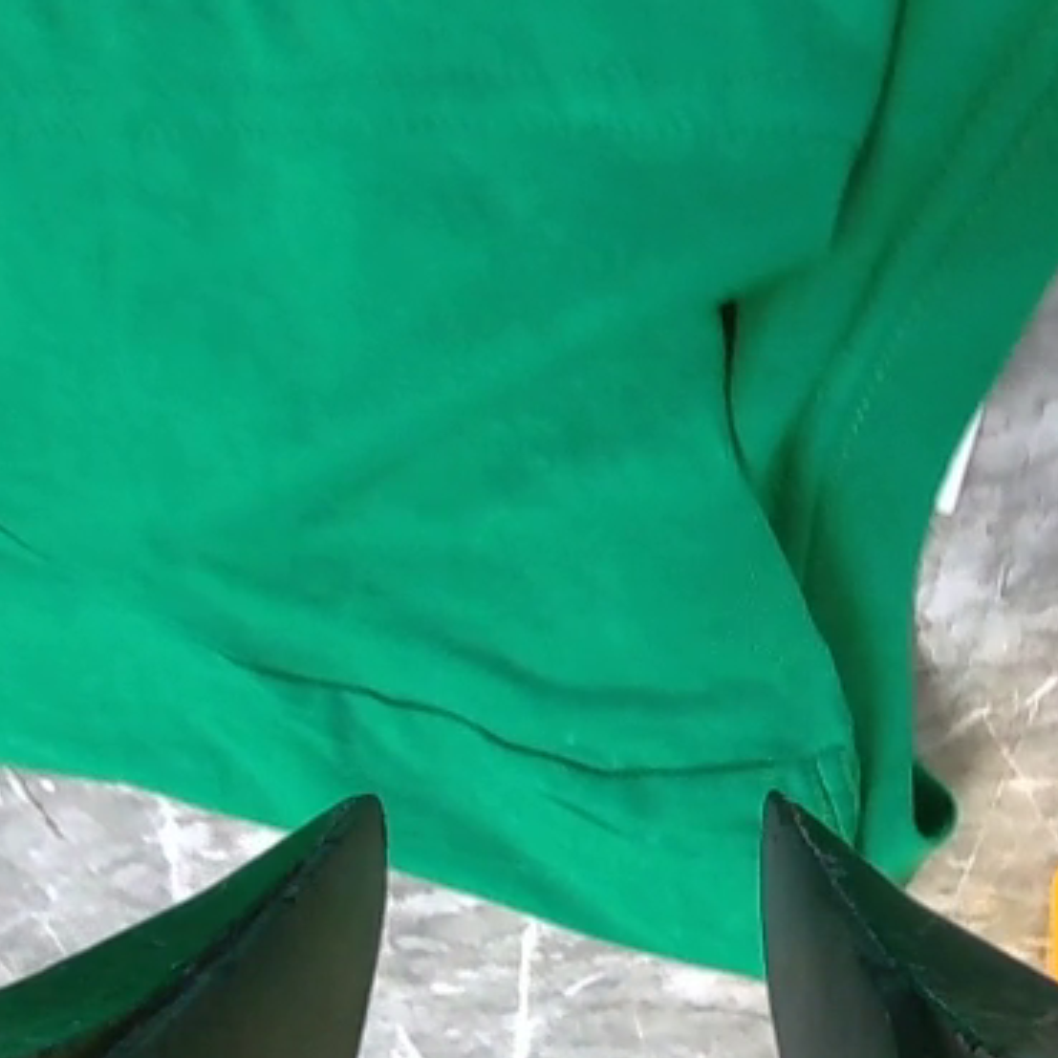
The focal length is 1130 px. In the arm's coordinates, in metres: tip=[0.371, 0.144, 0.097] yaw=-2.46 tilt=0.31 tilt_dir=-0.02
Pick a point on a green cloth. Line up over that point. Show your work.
Green cloth: pixel (250, 408)
Going straight down, the gripper lands at: (670, 554)
Offset right in the picture: about -0.082 m
Offset up in the picture: about 0.016 m
Picture right, in the arm's axes = (cos(yaw), sin(yaw)) = (cos(-2.46), sin(-2.46)) = (-0.777, -0.630)
Picture up, in the arm's axes = (-sin(yaw), cos(yaw)) = (0.630, -0.777)
Move = offset right * picture right + offset up * picture up = -0.082 * (-0.777, -0.630) + 0.016 * (0.630, -0.777) = (0.074, 0.039) m
Goal = tip + move = (0.371, 0.144) + (0.074, 0.039) = (0.445, 0.183) m
Distance to move = sqrt(0.074^2 + 0.039^2) = 0.084 m
Lined up to begin with (within 0.02 m)? 0.084 >= 0.02, so no
